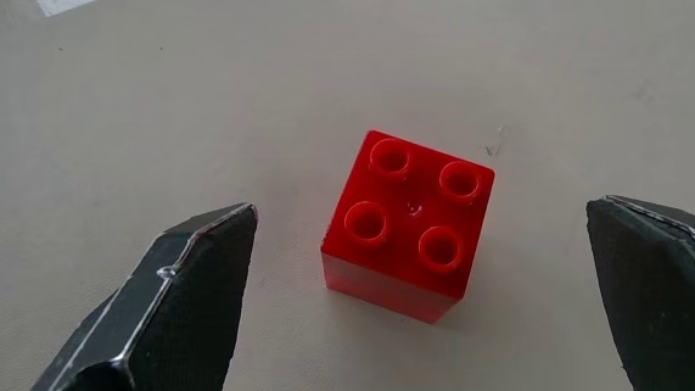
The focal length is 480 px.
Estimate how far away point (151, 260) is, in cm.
7.1
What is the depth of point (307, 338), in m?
0.118
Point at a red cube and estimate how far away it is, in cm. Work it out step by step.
Position in the image: (410, 224)
Endpoints: (335, 204), (475, 251)
Apparent size = sqrt((475 - 335)^2 + (251 - 204)^2) = 148 px
True size: about 3.1 cm
Depth = focal length * true size / apparent size = 480 * 3.1 / 148 = 10.1 cm
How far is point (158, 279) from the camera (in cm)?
6.6
